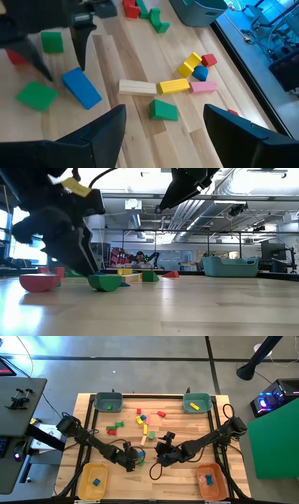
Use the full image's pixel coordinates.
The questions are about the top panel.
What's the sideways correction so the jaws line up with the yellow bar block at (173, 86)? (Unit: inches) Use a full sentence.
To be in line with the yellow bar block at (173, 86), the fingertips should slide 1.3 in right.

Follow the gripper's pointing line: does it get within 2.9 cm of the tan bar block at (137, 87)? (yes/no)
no

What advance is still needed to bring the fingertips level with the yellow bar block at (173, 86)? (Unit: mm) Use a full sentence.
Looking down the gripper's axis, the fingertips are behind the yellow bar block at (173, 86) by 201 mm.

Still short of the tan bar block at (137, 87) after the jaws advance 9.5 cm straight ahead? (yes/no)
yes

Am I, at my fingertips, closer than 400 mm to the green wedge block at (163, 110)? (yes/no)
yes

